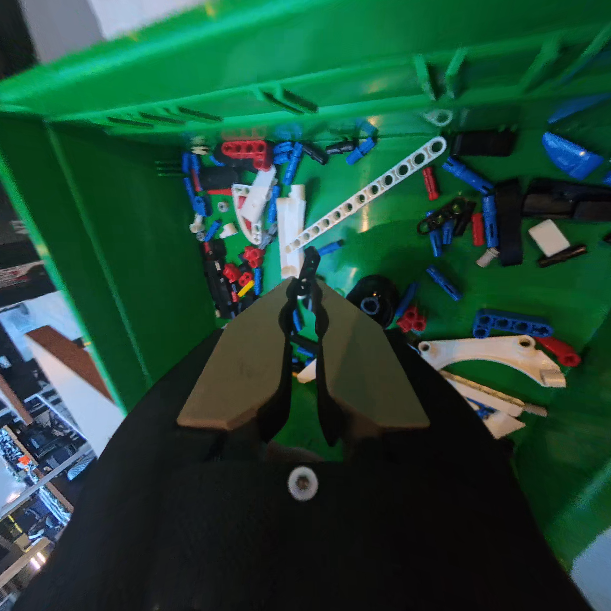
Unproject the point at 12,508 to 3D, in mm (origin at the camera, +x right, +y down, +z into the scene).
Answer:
(-2019, 1396, 1767)

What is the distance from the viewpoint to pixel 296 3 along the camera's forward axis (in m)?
0.04

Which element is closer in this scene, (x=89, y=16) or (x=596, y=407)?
(x=596, y=407)

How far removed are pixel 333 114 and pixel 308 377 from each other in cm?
18.4

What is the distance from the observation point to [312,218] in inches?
6.59

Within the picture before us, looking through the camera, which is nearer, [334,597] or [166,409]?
[334,597]

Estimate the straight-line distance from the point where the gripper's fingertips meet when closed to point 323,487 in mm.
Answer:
114

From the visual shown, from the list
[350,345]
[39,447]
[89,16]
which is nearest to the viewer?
[350,345]

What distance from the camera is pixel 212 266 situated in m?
0.22

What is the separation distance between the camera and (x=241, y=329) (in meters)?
0.10

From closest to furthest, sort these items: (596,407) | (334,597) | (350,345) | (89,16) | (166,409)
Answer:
(334,597)
(166,409)
(350,345)
(596,407)
(89,16)

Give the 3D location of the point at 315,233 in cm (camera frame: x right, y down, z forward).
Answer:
(0.6, -4.6, 16.5)

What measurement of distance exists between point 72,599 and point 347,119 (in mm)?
141

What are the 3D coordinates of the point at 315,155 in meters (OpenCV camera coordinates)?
(0.005, -0.084, 0.144)

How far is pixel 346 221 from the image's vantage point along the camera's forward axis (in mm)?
158

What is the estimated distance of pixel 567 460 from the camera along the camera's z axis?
0.406ft

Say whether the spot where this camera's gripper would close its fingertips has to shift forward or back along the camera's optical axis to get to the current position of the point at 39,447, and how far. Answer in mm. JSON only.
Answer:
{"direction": "forward", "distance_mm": 3714}

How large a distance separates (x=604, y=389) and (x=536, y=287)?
51 millimetres

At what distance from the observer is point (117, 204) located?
167 mm

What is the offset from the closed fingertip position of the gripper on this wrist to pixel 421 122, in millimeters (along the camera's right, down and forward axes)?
(47, -59, -49)

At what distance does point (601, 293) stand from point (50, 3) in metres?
0.40

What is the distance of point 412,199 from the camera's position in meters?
0.14

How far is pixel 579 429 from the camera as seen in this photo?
121 millimetres

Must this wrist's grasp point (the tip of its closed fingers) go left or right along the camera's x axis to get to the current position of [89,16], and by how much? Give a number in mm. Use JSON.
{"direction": "left", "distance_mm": 155}

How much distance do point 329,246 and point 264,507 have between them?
0.463 feet

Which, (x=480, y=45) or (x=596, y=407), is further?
(x=596, y=407)

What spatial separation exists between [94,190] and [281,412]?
177 mm
